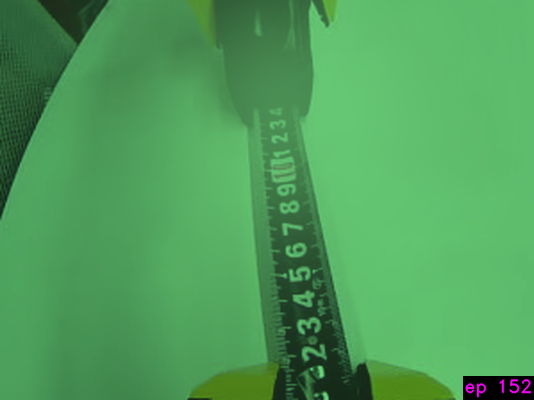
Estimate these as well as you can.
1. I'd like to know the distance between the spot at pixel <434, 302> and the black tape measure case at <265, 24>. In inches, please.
5.5 inches.
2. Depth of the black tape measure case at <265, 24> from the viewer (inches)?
6.3 inches.
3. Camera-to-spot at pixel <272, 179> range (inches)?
6.5 inches.
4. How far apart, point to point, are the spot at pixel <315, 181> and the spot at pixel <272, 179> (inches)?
0.9 inches.
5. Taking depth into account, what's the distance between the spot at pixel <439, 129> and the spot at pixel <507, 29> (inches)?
6.2 inches.
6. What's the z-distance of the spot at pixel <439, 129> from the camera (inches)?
7.4 inches.
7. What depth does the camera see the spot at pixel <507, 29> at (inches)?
9.6 inches.
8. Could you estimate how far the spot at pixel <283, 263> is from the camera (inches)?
5.4 inches.
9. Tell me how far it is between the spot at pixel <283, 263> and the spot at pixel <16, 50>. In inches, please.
11.4 inches.
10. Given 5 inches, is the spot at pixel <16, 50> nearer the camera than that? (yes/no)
No.
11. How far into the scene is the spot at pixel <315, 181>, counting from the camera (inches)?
7.0 inches.
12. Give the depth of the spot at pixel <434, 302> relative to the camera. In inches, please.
5.4 inches.
